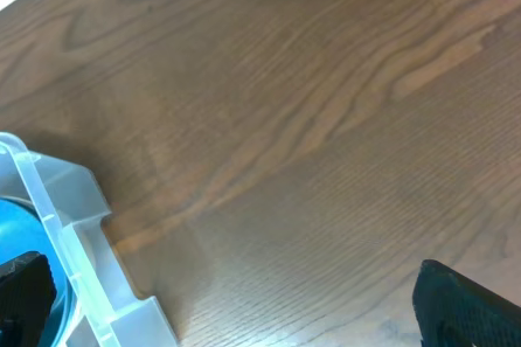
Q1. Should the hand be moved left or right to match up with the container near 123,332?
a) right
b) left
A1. b

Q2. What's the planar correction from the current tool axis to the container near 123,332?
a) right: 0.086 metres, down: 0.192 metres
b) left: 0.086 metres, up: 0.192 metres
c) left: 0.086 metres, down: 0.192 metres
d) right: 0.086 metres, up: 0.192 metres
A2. c

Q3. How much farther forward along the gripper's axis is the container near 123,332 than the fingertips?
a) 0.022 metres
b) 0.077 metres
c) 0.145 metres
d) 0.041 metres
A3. c

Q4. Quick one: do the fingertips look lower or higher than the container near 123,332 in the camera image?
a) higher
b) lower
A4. a

